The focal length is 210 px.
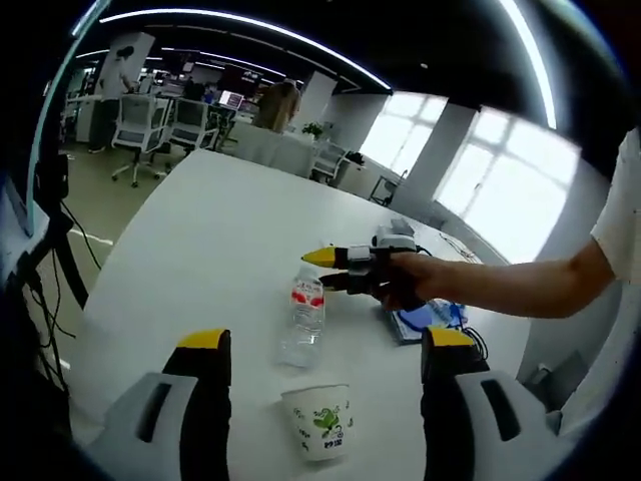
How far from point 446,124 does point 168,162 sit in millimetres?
4091

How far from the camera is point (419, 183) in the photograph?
9.889 ft

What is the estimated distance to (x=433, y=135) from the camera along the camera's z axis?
2.829m

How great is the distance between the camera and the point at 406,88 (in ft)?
11.235

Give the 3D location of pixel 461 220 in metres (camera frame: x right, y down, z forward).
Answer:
(1.761, -0.226, 2.346)

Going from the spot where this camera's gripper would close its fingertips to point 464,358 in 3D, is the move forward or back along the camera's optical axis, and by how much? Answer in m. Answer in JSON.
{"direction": "back", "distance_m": 0.052}

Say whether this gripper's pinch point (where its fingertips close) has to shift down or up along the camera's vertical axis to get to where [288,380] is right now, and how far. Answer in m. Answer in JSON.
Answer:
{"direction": "down", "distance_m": 0.122}

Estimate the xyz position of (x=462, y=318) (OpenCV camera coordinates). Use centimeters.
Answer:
(41.0, 24.1, 50.7)

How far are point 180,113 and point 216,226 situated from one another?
238.3cm

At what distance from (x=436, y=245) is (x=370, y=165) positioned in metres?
3.345

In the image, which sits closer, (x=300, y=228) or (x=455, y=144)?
(x=300, y=228)

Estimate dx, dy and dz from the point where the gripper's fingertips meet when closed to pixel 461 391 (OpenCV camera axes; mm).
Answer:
(55, 9, -72)

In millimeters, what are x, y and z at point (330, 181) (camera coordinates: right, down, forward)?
(63, -980, 3580)

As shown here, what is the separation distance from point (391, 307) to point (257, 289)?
0.723 ft

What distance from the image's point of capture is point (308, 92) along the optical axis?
487.8 centimetres

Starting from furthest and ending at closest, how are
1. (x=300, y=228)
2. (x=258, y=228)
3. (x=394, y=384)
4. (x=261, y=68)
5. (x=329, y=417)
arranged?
(x=261, y=68) > (x=300, y=228) > (x=258, y=228) > (x=394, y=384) > (x=329, y=417)

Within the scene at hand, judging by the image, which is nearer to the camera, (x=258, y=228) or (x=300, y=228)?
(x=258, y=228)

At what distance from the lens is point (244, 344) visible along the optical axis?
228 millimetres

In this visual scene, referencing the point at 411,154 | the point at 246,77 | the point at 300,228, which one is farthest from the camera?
the point at 411,154

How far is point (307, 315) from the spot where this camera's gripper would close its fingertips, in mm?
137

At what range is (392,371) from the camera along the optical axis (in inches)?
11.08

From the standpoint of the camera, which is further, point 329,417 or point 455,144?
point 455,144

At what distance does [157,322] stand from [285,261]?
27.2cm

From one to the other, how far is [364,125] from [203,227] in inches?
201.49

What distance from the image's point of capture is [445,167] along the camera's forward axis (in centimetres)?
261.5

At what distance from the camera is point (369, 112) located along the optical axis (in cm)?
446.2

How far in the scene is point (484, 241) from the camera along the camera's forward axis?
2.043 meters
